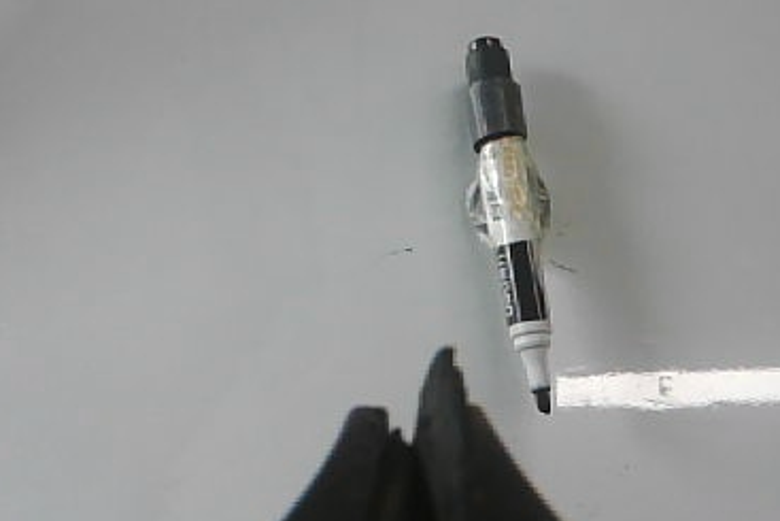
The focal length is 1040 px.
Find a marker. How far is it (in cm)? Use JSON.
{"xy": [504, 215], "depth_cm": 35.9}
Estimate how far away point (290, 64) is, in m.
0.402
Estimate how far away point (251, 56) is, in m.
0.403
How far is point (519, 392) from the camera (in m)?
0.372
